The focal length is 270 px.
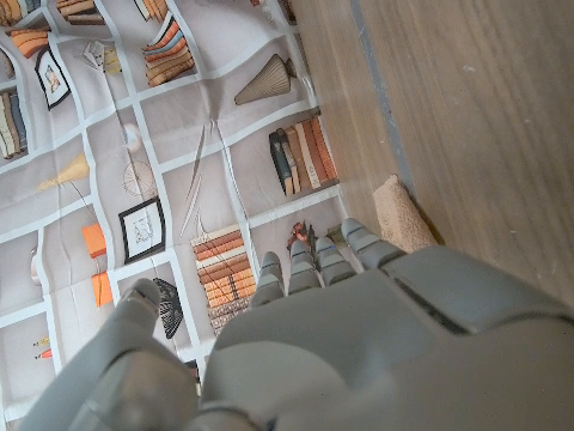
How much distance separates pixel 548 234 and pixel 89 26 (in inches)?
34.46

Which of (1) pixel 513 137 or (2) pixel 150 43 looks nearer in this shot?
(1) pixel 513 137

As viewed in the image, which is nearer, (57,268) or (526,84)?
(526,84)

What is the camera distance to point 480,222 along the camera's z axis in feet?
0.58

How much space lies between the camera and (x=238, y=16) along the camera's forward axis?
567mm

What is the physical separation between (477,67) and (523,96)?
1.17 inches

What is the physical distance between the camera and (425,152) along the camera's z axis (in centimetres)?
21.5

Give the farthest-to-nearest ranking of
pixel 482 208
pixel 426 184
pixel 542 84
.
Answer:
pixel 426 184
pixel 482 208
pixel 542 84

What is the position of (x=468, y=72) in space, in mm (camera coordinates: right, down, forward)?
(96, -70, 157)

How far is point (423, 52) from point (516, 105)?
3.07 inches

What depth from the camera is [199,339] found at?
0.49 m

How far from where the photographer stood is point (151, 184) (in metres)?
0.54

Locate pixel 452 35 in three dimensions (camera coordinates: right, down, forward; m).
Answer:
(0.090, -0.092, 0.162)

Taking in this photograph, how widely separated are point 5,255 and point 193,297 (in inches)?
17.99

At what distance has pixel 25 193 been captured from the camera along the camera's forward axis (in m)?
0.55

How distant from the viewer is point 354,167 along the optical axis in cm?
40.3

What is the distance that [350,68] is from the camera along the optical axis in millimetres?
324
